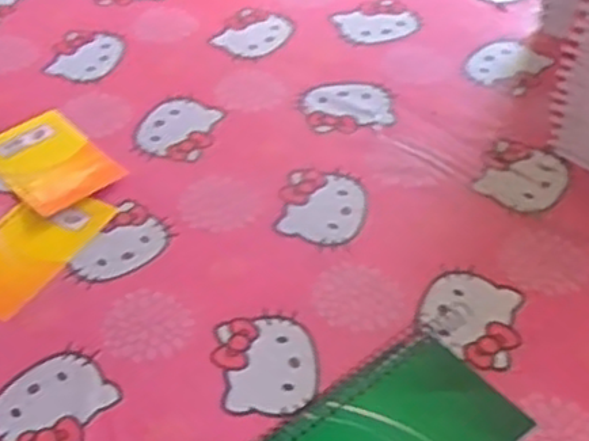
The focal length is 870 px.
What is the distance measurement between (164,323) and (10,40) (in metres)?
0.425

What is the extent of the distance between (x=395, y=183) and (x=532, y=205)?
112 millimetres

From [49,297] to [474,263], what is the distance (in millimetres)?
318

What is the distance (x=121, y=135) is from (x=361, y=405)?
420 millimetres

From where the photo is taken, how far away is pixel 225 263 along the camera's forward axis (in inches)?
26.30

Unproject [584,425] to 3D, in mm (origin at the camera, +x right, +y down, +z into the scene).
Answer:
(185, 131, 553)

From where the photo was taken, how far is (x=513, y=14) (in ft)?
2.934

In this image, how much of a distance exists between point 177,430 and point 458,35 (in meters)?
0.499

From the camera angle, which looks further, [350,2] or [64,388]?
[350,2]

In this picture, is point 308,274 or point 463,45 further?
point 463,45

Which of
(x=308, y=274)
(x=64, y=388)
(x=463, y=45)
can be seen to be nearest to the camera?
(x=64, y=388)

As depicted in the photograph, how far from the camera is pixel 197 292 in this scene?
650 millimetres

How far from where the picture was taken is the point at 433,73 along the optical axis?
830 mm

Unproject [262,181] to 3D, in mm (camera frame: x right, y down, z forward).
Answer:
(-27, -33, 733)

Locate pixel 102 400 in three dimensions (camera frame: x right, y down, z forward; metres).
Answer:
(-0.128, 0.121, 0.585)

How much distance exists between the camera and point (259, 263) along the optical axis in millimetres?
666

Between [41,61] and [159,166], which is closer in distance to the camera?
[159,166]

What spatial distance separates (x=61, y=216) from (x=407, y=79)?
34.3 cm

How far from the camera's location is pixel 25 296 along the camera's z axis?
2.163 feet

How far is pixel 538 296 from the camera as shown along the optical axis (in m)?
0.628

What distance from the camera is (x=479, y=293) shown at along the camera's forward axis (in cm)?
63.0

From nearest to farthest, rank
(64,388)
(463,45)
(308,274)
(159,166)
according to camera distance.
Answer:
(64,388), (308,274), (159,166), (463,45)

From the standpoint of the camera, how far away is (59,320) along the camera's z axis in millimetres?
633
